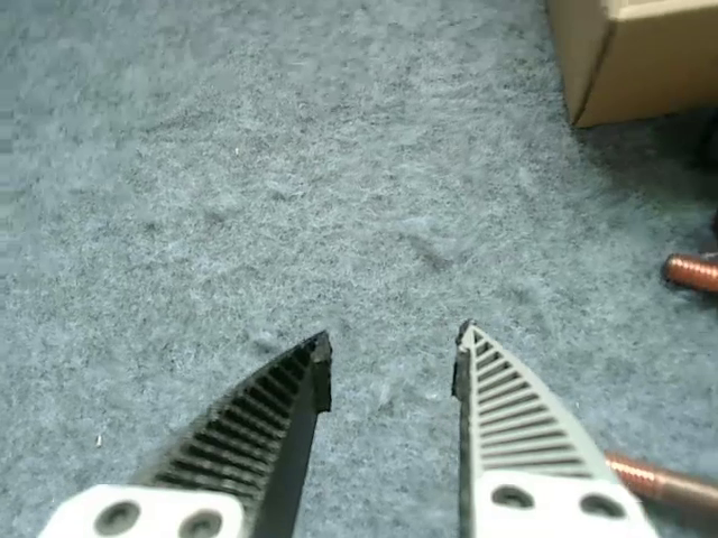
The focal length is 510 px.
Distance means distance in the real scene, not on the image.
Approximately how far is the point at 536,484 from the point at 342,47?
0.180 meters

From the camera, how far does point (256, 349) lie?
0.577 ft

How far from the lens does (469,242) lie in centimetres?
17.1

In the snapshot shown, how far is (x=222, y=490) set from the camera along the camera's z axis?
0.081 meters

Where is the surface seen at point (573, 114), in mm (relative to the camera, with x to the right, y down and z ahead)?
(71, -50, 167)

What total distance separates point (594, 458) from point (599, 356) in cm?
7.5

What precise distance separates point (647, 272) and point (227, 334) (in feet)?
0.456

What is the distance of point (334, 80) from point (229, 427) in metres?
0.150

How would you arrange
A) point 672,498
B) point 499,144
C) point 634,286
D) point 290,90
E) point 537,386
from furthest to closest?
point 290,90 > point 499,144 > point 634,286 > point 672,498 > point 537,386

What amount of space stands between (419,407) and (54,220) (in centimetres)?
16.7

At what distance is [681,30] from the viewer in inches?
5.07

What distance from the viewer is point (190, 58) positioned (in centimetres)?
22.1

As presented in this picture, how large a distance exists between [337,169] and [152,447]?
0.386ft

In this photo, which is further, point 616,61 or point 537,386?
point 616,61

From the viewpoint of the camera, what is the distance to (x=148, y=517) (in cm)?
7.2

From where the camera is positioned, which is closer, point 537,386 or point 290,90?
point 537,386

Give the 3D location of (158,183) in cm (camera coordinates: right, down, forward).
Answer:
(-8.1, -3.4, 20.5)

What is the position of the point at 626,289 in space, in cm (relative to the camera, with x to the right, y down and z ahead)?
(8.2, 0.7, 15.6)

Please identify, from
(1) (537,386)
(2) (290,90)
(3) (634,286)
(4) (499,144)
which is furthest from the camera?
(2) (290,90)

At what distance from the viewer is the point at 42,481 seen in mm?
180

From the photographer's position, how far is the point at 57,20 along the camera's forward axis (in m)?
0.246

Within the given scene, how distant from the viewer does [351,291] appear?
174mm

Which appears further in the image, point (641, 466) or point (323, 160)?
point (323, 160)
